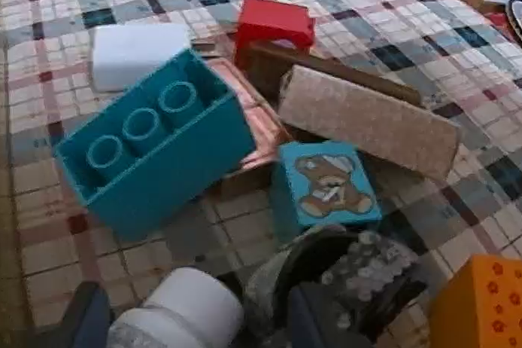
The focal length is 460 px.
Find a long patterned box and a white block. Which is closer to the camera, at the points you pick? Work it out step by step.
Long patterned box: pixel (366, 123), depth: about 17.9 cm
White block: pixel (133, 55), depth: about 22.9 cm
Comparison: 17.9 < 22.9
Answer: long patterned box
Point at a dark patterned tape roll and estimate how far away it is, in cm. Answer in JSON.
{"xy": [359, 273], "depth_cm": 12.4}
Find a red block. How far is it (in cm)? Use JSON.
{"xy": [276, 25], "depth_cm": 23.4}
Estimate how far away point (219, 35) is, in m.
0.28
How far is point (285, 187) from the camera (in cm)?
17.0
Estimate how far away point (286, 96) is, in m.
0.19
